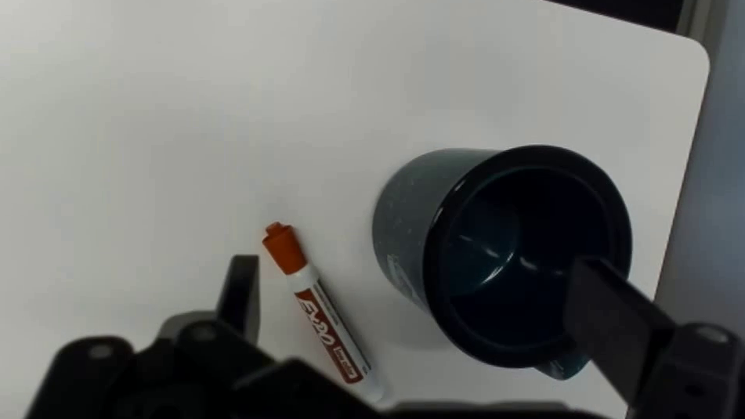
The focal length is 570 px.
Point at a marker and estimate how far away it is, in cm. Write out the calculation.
Location: (332, 323)
Edges: (271, 225), (374, 400)
Size in the image = sqrt((374 - 271)^2 + (400 - 225)^2) = 203 px
True size: about 12.4 cm
Distance = focal length * true size / size in the image = 570 * 12.4 / 203 = 34.8 cm
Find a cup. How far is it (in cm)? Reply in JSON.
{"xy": [408, 218], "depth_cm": 27.7}
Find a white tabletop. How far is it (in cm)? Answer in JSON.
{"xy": [660, 58], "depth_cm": 35.8}
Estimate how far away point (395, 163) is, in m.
0.33
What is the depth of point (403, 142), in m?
0.33
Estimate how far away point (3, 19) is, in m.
0.29
